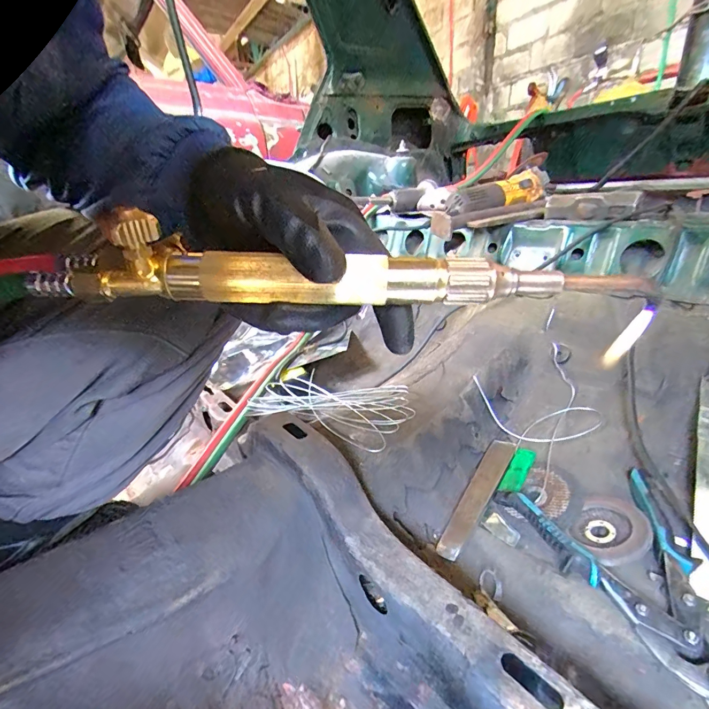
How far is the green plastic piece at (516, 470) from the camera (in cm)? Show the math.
Edge pixels: (528, 449), (506, 492)
True size ≈ 5.8 cm
Size in the image = √((528 − 506)² + (492 − 449)²) = 48 px
Focal length ≈ 390 px
Distance from the camera = focal length × true size ÷ size in the image = 390 × 5.8 ÷ 48 = 47.1 cm
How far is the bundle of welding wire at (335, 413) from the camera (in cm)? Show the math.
Edge pixels: (249, 401), (409, 419)
True size ≈ 21.7 cm
Size in the image = √((409 − 249)² + (419 − 401)²) = 161 px
Distance from the camera = focal length × true size ÷ size in the image = 390 × 21.7 ÷ 161 = 52.6 cm
